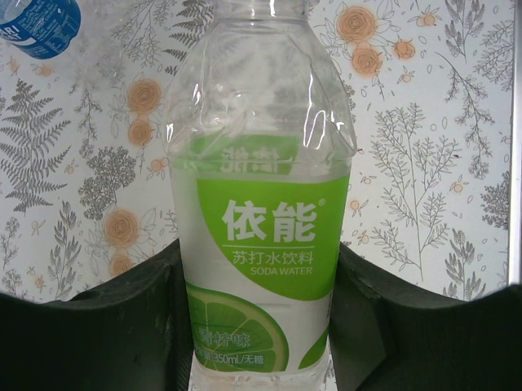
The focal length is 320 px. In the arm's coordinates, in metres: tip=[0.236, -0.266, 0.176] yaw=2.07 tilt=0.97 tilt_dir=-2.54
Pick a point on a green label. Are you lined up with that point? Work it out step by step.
Green label: at (261, 163)
Spot straight below the gripper: (260, 236)
Offset right in the picture ≈ 0.011 m
Offset up in the picture ≈ 0.021 m
Picture right, in the arm's axes = (cos(yaw), sin(yaw)) = (cos(2.07), sin(2.07)) = (-0.479, 0.878)
Picture up, in the arm's axes = (-sin(yaw), cos(yaw)) = (-0.878, -0.479)
Move = offset right * picture right + offset up * picture up = 0.011 * (-0.479, 0.878) + 0.021 * (-0.878, -0.479) = (-0.024, 0.000) m
Target = tip + move = (0.236, -0.266) + (-0.024, 0.000) = (0.212, -0.266) m
Distance to move = sqrt((-0.024)^2 + 0.000^2) = 0.024 m
Lined up (within 0.02 m)? 0.024 >= 0.02, so no
